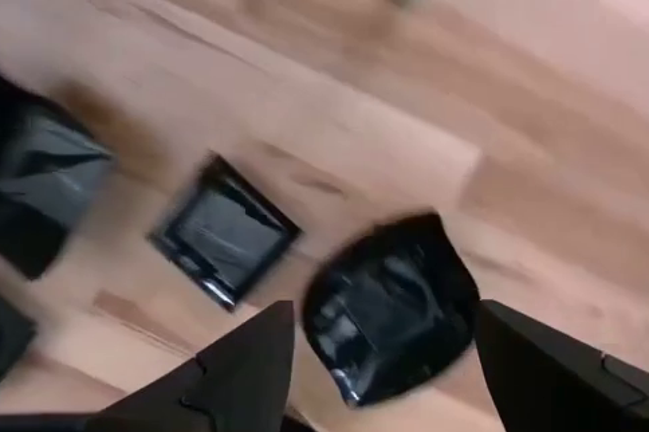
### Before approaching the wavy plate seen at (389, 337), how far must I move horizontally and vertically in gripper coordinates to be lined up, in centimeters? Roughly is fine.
right 1 cm, down 7 cm

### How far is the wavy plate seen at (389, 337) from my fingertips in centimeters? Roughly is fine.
12 cm

